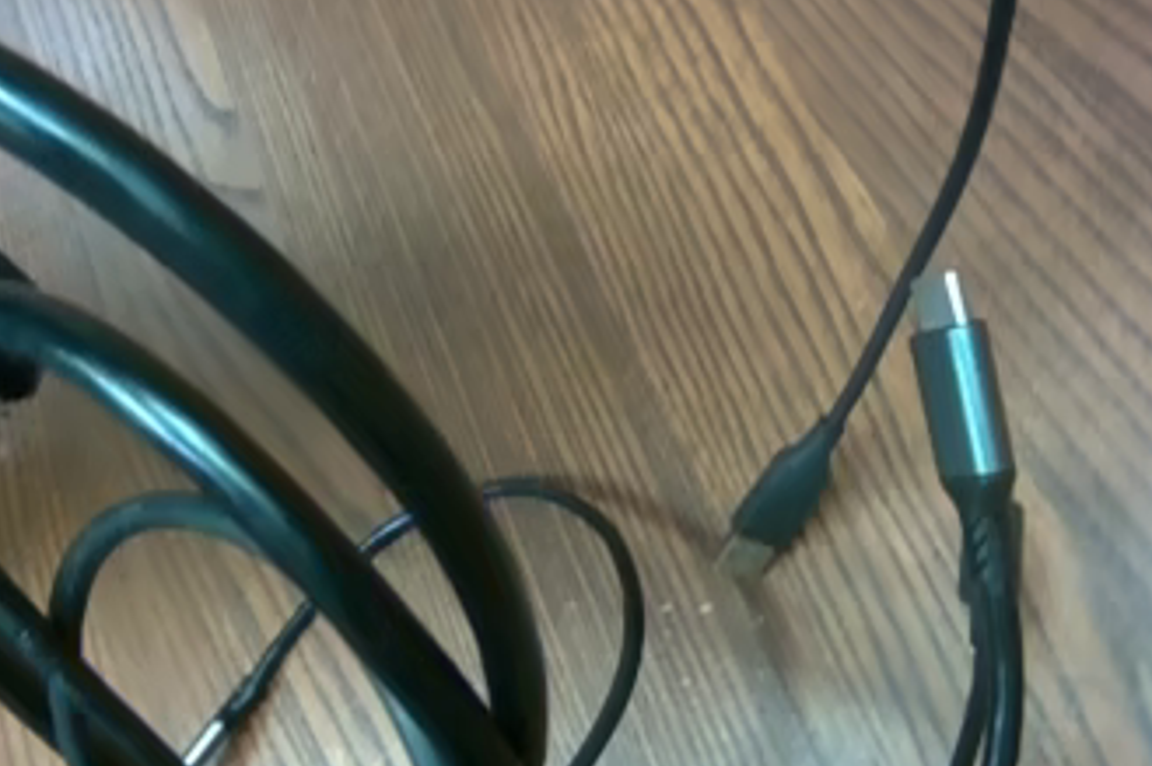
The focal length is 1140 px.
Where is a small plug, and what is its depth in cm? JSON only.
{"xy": [775, 508], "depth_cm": 29.0}
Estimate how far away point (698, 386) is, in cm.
30.7
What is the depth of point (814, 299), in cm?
29.7
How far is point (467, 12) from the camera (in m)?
0.37
